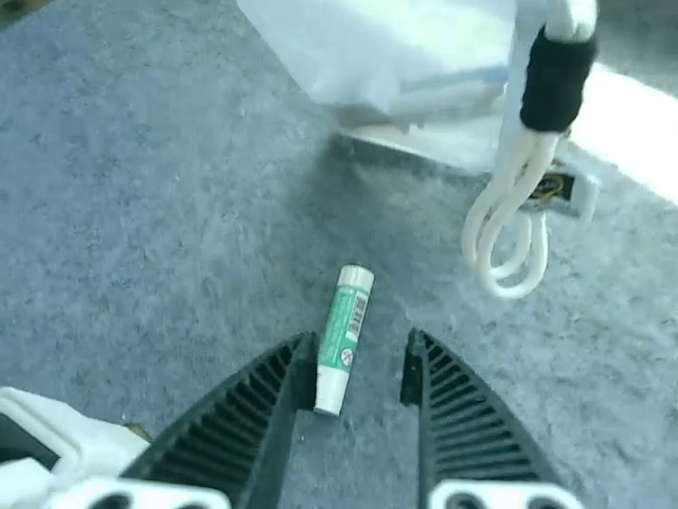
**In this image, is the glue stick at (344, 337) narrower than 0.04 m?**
Yep.

